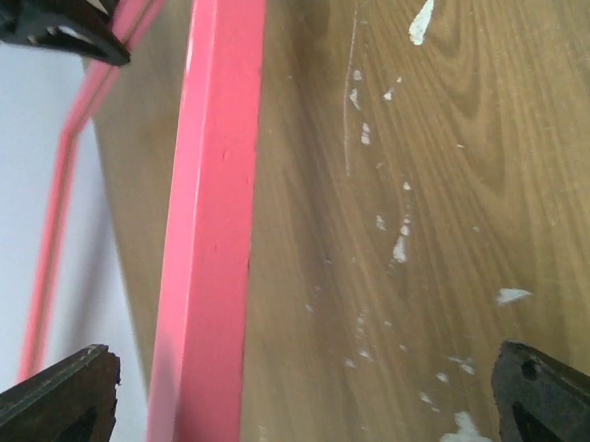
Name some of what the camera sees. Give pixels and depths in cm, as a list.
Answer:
- wooden tabletop [507, 159]: 17.0 cm

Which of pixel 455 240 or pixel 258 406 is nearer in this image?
pixel 455 240

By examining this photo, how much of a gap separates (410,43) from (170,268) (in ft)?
0.530

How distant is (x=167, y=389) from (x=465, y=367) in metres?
0.144

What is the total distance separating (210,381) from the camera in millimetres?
117

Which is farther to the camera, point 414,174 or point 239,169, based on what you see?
point 414,174

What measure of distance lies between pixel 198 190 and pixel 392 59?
14.0cm

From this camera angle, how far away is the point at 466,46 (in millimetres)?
180

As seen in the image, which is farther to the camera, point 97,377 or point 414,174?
point 414,174

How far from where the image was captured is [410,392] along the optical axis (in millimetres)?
217

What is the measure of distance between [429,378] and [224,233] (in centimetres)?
14.6

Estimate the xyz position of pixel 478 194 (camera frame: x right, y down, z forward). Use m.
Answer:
(0.084, -0.012, 0.181)

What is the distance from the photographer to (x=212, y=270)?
123 mm

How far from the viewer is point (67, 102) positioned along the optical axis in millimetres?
594

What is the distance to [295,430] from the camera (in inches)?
11.60

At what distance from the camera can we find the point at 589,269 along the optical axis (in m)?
0.151

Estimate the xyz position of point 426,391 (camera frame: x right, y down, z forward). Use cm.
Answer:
(7.0, 9.1, 20.9)

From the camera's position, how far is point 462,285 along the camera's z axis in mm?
190
